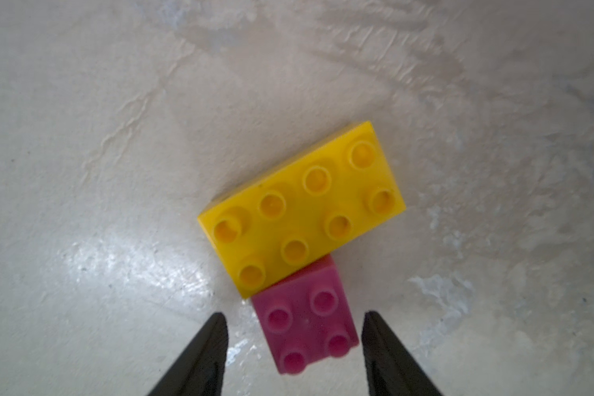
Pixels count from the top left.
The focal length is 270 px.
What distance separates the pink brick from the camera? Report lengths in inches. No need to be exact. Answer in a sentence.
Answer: It's roughly 4 in from the lens.
